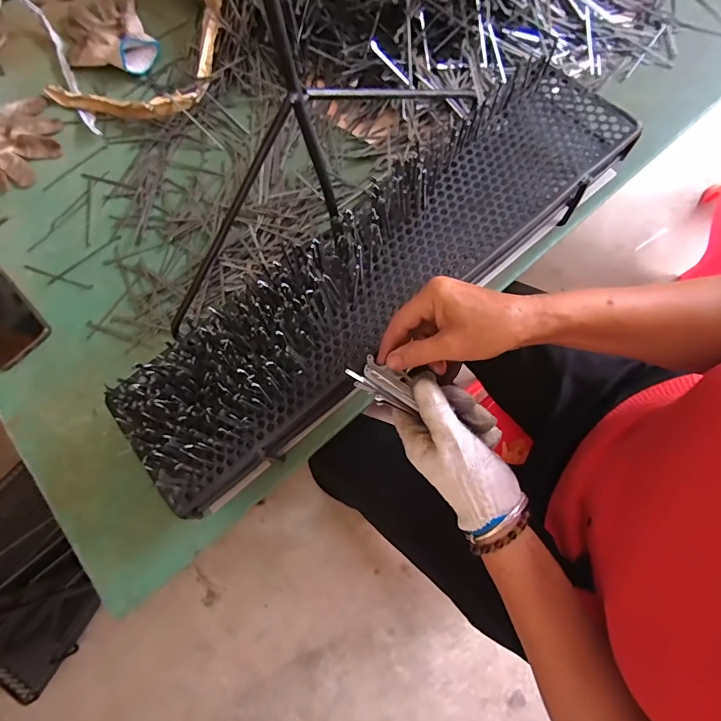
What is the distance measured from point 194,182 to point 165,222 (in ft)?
0.231

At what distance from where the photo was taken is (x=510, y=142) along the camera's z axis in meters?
0.464

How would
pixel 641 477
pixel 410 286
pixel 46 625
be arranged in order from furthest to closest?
pixel 46 625, pixel 410 286, pixel 641 477

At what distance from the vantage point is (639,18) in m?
0.602

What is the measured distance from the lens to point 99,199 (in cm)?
59.6

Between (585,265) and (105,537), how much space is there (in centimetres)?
131.2

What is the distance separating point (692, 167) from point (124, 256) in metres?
1.473

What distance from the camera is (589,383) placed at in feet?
1.588

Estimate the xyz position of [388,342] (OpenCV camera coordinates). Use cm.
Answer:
(2.4, -1.5, 36.5)

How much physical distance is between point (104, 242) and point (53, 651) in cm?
93.8

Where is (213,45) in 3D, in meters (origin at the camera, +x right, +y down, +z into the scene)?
(-0.215, -0.461, 0.618)

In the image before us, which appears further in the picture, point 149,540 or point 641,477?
point 149,540

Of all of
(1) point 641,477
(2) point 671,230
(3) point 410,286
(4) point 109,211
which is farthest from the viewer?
(2) point 671,230

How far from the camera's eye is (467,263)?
42.9 centimetres

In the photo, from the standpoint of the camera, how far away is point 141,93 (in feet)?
2.120

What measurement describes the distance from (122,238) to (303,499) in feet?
2.340

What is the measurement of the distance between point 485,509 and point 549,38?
2.099 feet

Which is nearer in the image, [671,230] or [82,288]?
[82,288]

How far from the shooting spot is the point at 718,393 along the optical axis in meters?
0.278

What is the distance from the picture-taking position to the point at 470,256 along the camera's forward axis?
0.429 m

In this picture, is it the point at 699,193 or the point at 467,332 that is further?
the point at 699,193

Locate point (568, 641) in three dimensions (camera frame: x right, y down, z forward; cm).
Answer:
(15.1, 20.4, 30.6)

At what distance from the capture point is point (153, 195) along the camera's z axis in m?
0.586
